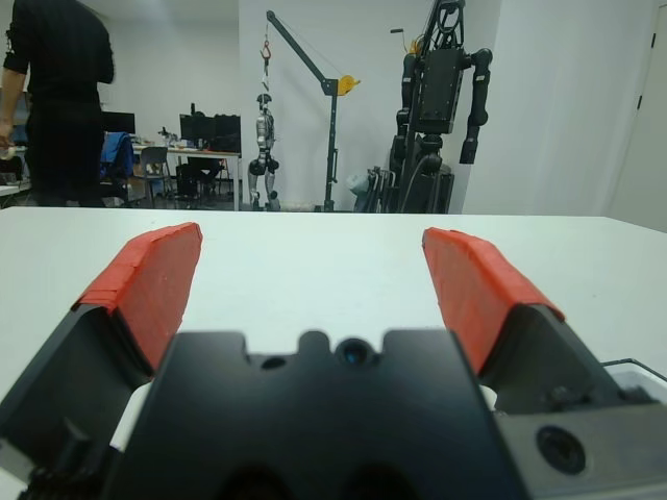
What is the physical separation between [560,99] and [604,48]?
400mm

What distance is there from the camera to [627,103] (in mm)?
2032

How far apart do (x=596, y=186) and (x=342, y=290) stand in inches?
110.52

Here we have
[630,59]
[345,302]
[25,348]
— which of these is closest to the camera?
[25,348]

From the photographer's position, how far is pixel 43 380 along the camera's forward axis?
0.06 m

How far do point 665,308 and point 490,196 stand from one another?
223.2 cm

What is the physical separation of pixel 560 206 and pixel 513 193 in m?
0.37

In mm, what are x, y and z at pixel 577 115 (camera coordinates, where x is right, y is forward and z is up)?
(1782, 2087, 1004)

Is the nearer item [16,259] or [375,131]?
[16,259]

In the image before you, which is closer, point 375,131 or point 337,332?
point 337,332

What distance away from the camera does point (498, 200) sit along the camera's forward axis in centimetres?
231.4

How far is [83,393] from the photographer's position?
0.220 feet

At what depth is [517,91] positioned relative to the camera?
206.7 centimetres

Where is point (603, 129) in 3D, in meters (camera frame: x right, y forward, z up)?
(1.986, 2.103, 0.917)

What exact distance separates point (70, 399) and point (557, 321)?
0.346 feet

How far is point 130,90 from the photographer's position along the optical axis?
140.32 inches

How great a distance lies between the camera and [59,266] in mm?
369

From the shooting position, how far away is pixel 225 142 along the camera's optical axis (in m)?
3.16

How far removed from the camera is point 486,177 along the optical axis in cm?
226.7

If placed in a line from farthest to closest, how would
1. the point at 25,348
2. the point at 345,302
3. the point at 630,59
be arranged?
1. the point at 630,59
2. the point at 345,302
3. the point at 25,348

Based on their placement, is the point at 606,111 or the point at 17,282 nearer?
the point at 17,282

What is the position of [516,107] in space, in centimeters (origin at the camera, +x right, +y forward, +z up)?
(135.9, 210.2, 104.8)

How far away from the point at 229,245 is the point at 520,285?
0.43m
